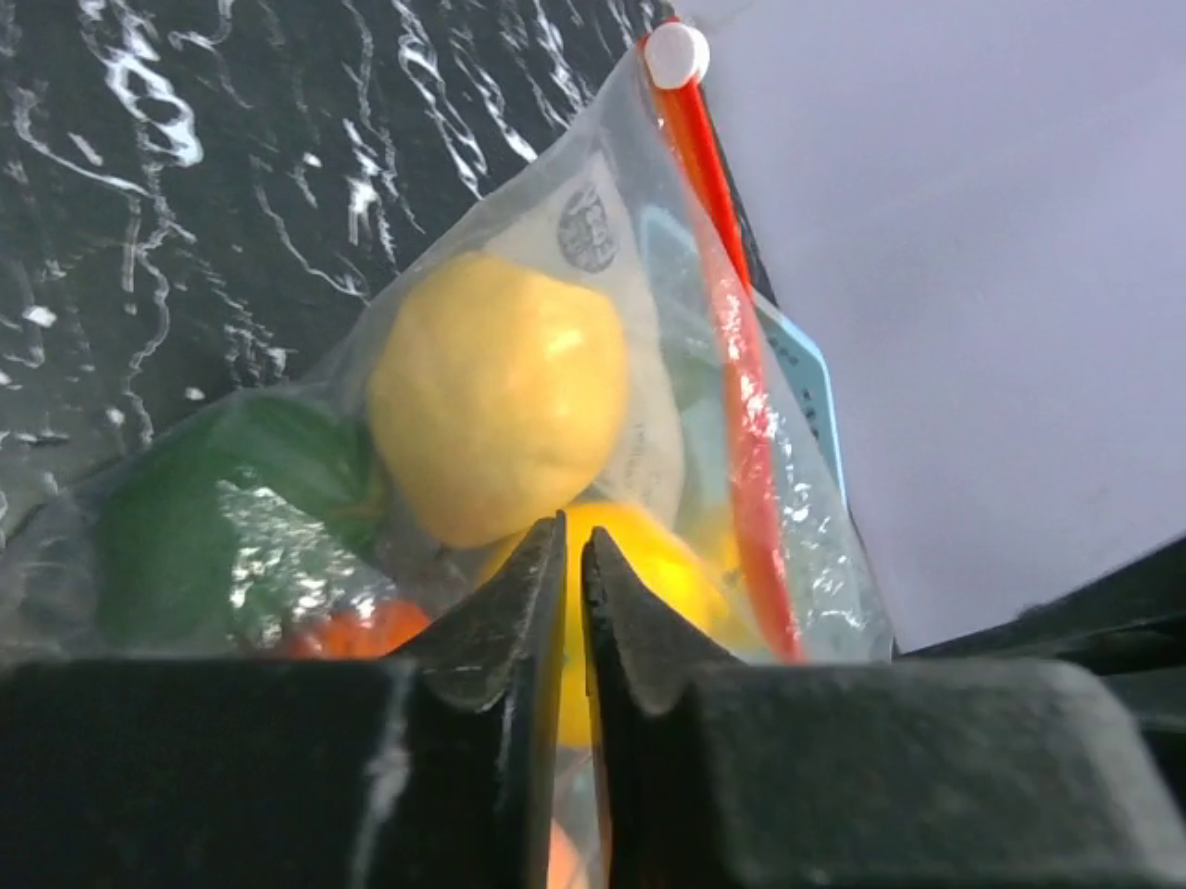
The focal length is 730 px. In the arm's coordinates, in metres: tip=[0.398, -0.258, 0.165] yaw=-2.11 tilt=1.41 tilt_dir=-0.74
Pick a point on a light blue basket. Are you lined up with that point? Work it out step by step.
Light blue basket: at (801, 360)
Going straight down, the gripper lands at: (224, 630)
Error right in the image ≈ 0.306 m
Error up in the image ≈ 0.218 m
Image right, in the arm's axes = (cos(yaw), sin(yaw)) = (cos(-2.11), sin(-2.11)) = (-0.513, -0.858)
Image up, in the arm's axes = (-sin(yaw), cos(yaw)) = (0.858, -0.513)
Move = error right * image right + error up * image up = 0.306 * (-0.513, -0.858) + 0.218 * (0.858, -0.513) = (0.030, -0.374) m
Goal = tip + move = (0.398, -0.258) + (0.030, -0.374) = (0.428, -0.632) m
Distance to move = sqrt(0.030^2 + (-0.374)^2) = 0.375 m
Lined up (within 0.02 m)? 0.375 >= 0.02, so no
